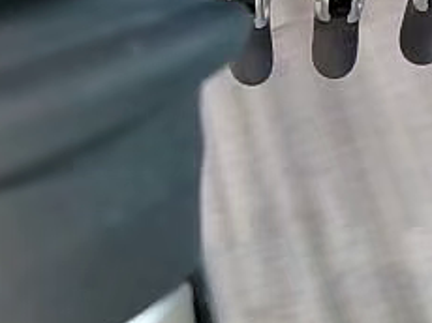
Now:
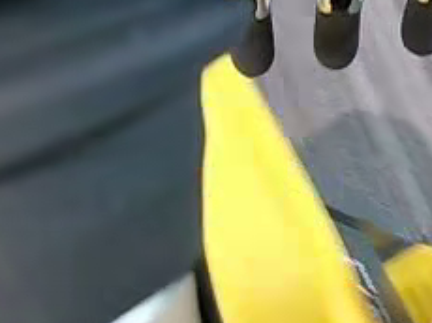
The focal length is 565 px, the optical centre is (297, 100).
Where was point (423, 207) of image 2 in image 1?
hidden
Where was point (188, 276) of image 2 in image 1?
on the gripper
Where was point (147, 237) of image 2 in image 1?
on the gripper
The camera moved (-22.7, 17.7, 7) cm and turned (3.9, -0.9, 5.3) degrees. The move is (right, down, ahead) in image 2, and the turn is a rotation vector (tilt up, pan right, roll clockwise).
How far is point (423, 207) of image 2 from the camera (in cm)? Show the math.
Match in image 1: hidden, so can't triangulate
Estimated depth ≈ 59.9 cm
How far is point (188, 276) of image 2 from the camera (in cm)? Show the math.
Match in image 1: it moves with the camera, so can't triangulate
Estimated depth ≈ 7.0 cm
